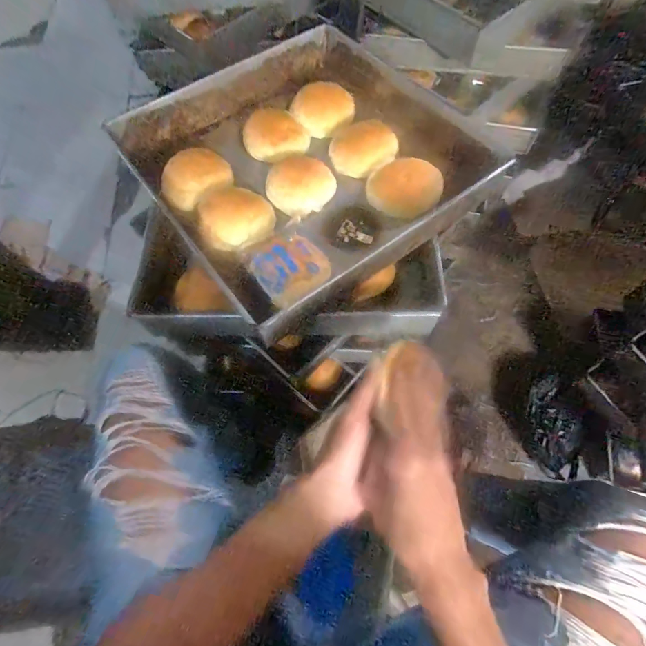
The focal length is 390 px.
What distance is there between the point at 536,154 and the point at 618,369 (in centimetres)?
75.9

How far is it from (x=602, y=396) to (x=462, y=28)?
785 millimetres

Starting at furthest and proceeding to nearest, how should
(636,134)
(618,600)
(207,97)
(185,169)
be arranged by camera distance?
(636,134)
(207,97)
(185,169)
(618,600)

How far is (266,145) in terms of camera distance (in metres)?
0.590

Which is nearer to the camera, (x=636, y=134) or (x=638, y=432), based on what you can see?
(x=638, y=432)

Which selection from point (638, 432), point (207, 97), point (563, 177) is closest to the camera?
point (207, 97)

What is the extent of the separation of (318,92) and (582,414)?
834 mm

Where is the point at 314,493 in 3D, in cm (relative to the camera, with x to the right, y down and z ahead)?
(-0.7, 13.8, 31.3)

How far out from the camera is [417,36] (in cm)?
75.1

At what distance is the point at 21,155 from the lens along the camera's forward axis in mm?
1327

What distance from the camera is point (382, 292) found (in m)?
0.580

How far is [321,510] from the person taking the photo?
0.314 m

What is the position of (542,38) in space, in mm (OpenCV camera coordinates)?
(403, -524, 711)

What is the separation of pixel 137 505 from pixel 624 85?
1439mm

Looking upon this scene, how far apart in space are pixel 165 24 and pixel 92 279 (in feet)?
2.163

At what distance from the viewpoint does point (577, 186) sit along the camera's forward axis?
1.140m

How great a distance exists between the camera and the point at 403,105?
0.625 m

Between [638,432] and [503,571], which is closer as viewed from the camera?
[503,571]

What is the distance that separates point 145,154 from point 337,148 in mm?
302

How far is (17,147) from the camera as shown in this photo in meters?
1.327

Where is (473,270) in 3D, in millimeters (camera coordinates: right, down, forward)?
(421, -148, 1085)

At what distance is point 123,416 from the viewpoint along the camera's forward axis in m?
0.431

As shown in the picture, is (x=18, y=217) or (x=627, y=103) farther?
(x=18, y=217)
